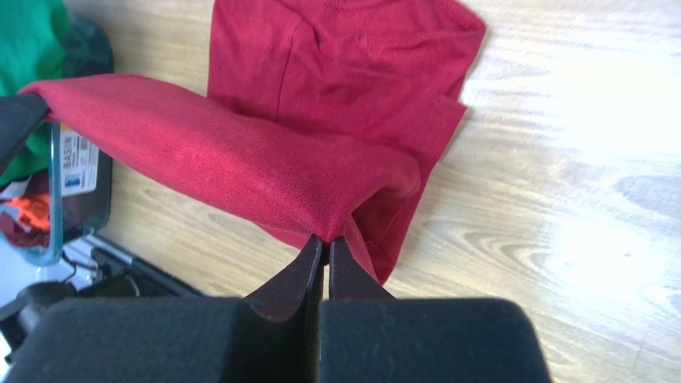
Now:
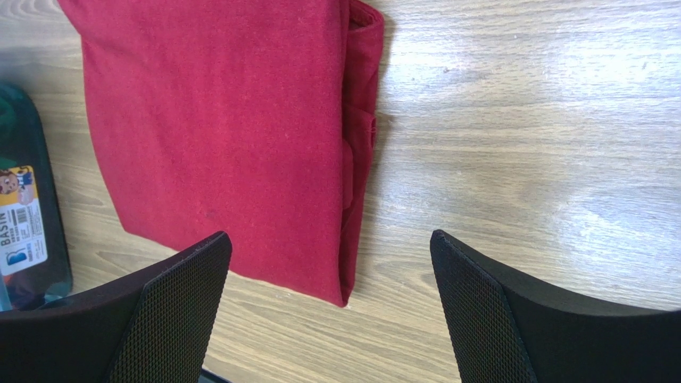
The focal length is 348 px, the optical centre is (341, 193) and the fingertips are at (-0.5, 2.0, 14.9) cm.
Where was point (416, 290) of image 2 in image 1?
[457, 245]
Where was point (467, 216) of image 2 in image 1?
[514, 186]
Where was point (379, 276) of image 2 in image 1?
[431, 235]
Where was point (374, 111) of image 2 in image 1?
[458, 96]
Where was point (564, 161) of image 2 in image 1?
[605, 149]
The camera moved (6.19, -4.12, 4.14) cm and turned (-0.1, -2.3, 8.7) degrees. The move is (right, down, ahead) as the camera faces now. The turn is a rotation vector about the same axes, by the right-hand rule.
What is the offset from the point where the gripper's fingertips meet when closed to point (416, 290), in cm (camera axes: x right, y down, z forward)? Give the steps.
Match in image 1: (457, 245)
Lens distortion: small
Without the rotation = (457, 245) rotated by (0.1, 2.3, -8.7) degrees = (479, 226)
Shift in y = 226 - 290 = -64 px
Pixels from centre = 226 - 193 = 33 px
Depth = (focal length * move down - pixels from centre * move ahead) / shift = (348 * (-4.12) - 33 * 4.14) / (-64) = (-1433.76 - 136.62) / (-64) = -1570.38 / (-64) = 24.5 cm
Right of the camera = (x - centre x) * depth / focal length = (416 - 341) * 24.5 / 348 = 5.3 cm
Down from the camera = (y - centre y) * depth / focal length = (290 - 193) * 24.5 / 348 = 6.8 cm
From the fingertips = (right, down, depth) - fingertips = (5.3, 6.8, 24.5) - (-0.5, 2.0, 14.9) = (5.8, 4.8, 9.6) cm
Is that point where the fingertips would close? no
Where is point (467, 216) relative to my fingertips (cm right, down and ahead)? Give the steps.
Match in image 1: (514, 186)
Lens distortion: small
Without the rotation = (514, 186) rotated by (0.1, 2.3, -8.7) degrees = (529, 158)
Shift in x = 529 - 467 = 62 px
Pixels from centre = 529 - 341 = 188 px
Depth = (focal length * move right - pixels from centre * move ahead) / shift = (348 * 6.19 - 188 * 4.14) / 62 = (2154.12 - 778.32) / 62 = 1375.8 / 62 = 22.2 cm
Right of the camera = (x - centre x) * depth / focal length = (467 - 341) * 22.2 / 348 = 8.0 cm
Down from the camera = (y - centre y) * depth / focal length = (216 - 193) * 22.2 / 348 = 1.5 cm
From the fingertips = (right, down, depth) - fingertips = (8.0, 1.5, 22.2) - (-0.5, 2.0, 14.9) = (8.5, -0.5, 7.3) cm
Is that point where the fingertips would close? no
